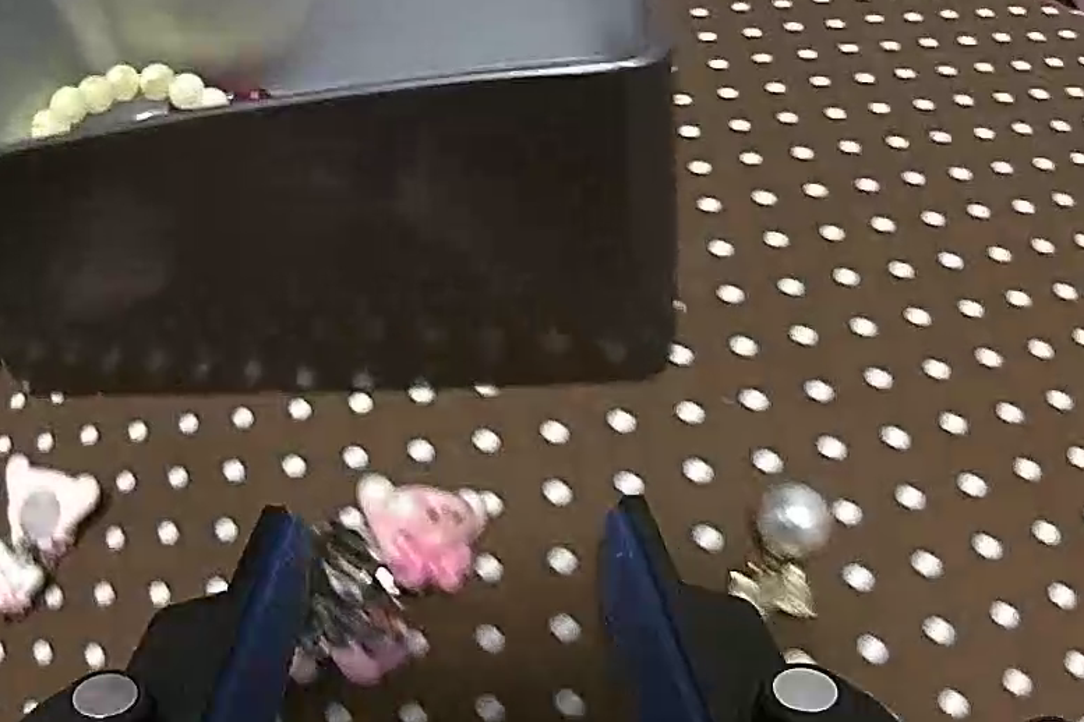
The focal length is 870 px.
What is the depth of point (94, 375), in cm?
16.9
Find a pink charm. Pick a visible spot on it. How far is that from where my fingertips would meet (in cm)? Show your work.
Where the fingertips would meet: pixel (451, 566), depth ≈ 12.9 cm
Pink charm: pixel (426, 533), depth ≈ 13.0 cm
Forward = object depth − fingertip depth = 13.0 − 12.9 = 0.1 cm
Right of the fingertips ≈ -0.4 cm
Down from the fingertips ≈ -0.5 cm
Total distance = √(forward² + right² + down²) = √(0.1² + (-0.4)² + (-0.5)²) = 0.6 cm
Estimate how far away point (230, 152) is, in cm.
11.5
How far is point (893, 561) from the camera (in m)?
0.122
